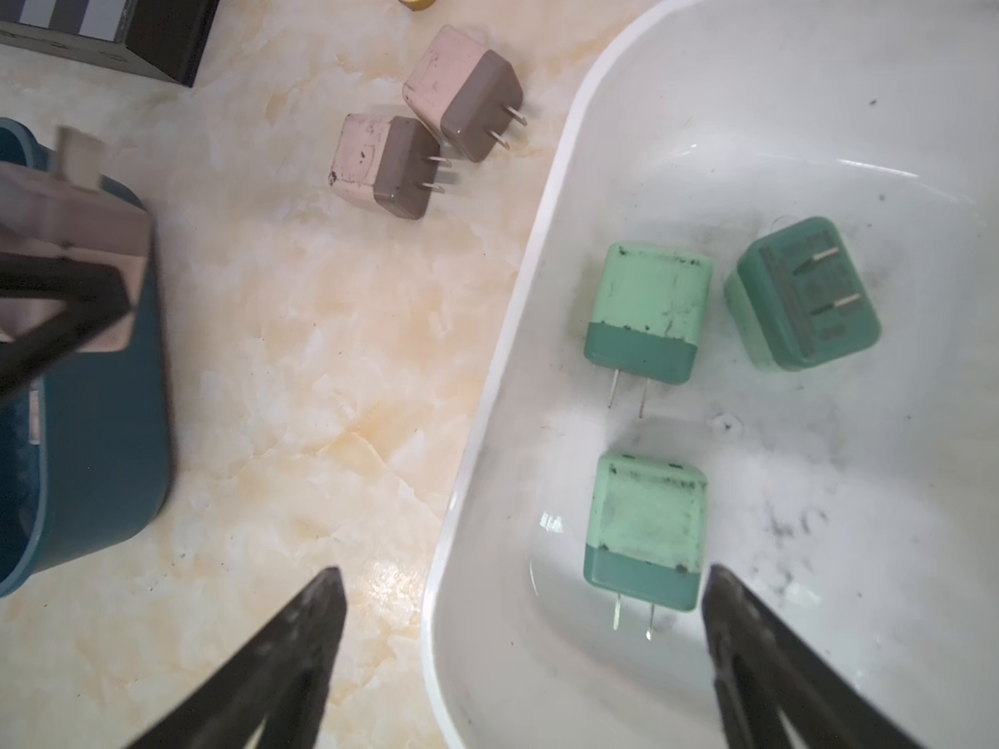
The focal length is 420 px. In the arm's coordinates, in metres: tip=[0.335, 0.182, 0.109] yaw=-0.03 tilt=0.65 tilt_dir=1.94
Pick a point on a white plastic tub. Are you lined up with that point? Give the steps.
White plastic tub: pixel (921, 474)
Going straight down, the gripper lands at: (582, 531)
Gap right in the picture ≈ 0.123 m
Gap up in the picture ≈ 0.022 m
Picture right, in the arm's axes = (cos(yaw), sin(yaw)) = (cos(-0.03), sin(-0.03)) = (1.000, -0.030)
Picture up, in the arm's axes = (-sin(yaw), cos(yaw)) = (0.030, 1.000)
Move = gap right × picture right + gap up × picture up = 0.123 × (1.000, -0.030) + 0.022 × (0.030, 1.000) = (0.124, 0.018) m
New position = tip + move = (0.335, 0.182) + (0.124, 0.018) = (0.459, 0.200) m
Length of the move = √(0.124² + 0.018²) = 0.125 m
Lined up (within 0.02 m)? 0.125 ≥ 0.02, so no
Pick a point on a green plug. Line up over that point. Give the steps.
Green plug: pixel (801, 308)
Going straight down, the gripper lands at: (582, 531)
Gap right in the picture ≈ 0.073 m
Gap up in the picture ≈ 0.072 m
Picture right, in the arm's axes = (cos(yaw), sin(yaw)) = (cos(-0.03), sin(-0.03)) = (1.000, -0.030)
Picture up, in the arm's axes = (-sin(yaw), cos(yaw)) = (0.030, 1.000)
Move = gap right × picture right + gap up × picture up = 0.073 × (1.000, -0.030) + 0.072 × (0.030, 1.000) = (0.075, 0.070) m
New position = tip + move = (0.335, 0.182) + (0.075, 0.070) = (0.410, 0.252) m
Length of the move = √(0.075² + 0.070²) = 0.103 m
Lined up already (within 0.02 m)? 0.103 ≥ 0.02, so no
